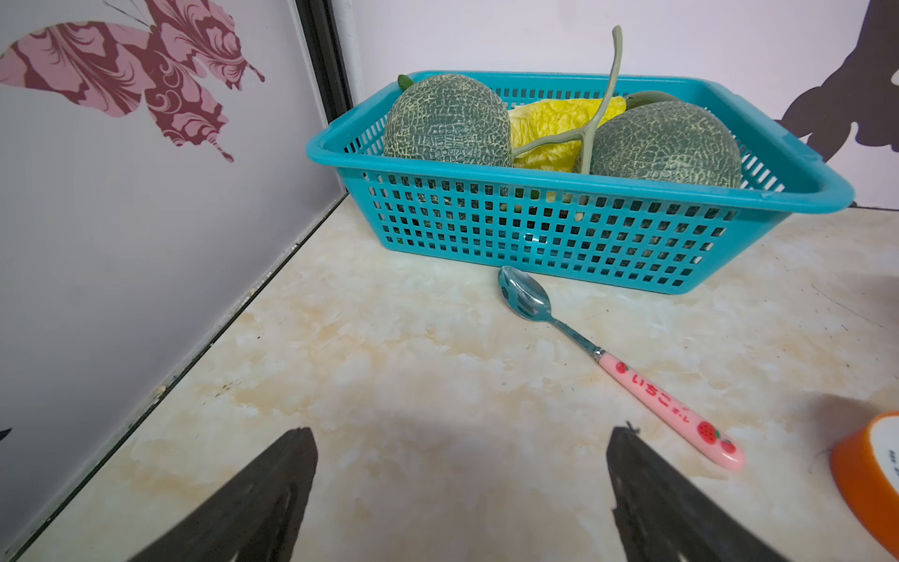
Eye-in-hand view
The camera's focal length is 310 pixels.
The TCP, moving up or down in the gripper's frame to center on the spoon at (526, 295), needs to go 1.3 in down.
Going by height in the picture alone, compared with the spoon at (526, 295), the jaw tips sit lower.
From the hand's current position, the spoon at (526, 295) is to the right.
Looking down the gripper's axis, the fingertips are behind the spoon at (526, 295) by 5.6 in.
